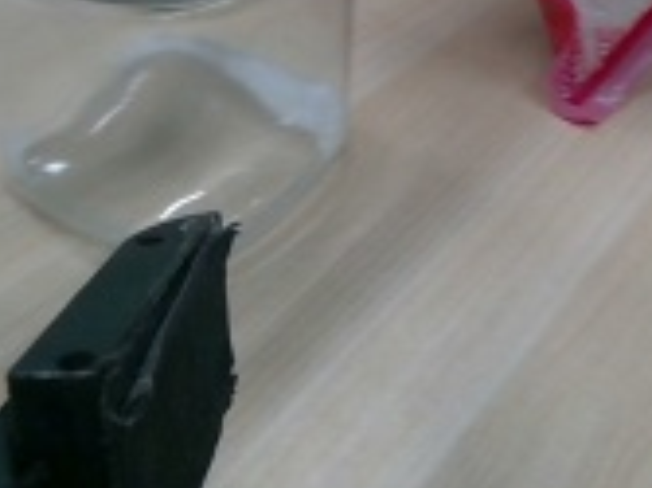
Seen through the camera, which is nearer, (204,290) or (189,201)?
(204,290)

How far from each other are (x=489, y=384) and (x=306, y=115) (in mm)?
78

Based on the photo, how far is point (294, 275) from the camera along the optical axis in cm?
19.3

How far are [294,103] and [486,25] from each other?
96 millimetres

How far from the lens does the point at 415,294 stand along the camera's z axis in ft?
0.620

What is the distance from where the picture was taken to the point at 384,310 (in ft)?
0.610

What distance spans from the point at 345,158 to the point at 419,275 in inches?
1.68

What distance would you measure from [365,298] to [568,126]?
0.087m

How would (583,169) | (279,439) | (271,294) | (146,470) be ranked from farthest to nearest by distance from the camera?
(583,169) > (271,294) > (279,439) > (146,470)

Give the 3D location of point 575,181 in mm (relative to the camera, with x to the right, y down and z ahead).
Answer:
(66, -16, 217)

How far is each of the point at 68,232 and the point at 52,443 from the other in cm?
13.6

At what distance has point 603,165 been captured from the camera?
22.2cm

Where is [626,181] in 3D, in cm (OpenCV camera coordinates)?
(8.0, -1.7, 21.7)

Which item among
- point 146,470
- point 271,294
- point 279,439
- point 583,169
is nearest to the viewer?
point 146,470

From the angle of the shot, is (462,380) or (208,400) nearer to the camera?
(208,400)

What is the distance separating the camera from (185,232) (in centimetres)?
9.5

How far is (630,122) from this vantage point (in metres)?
0.235

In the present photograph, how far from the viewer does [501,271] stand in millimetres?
194

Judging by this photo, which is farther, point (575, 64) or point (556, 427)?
point (575, 64)

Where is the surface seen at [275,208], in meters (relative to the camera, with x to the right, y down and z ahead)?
(-0.011, -0.008, 0.203)

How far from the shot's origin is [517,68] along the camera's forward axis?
0.251 metres

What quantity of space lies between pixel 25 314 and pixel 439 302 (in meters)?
0.087

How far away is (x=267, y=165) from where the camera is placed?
0.205 meters
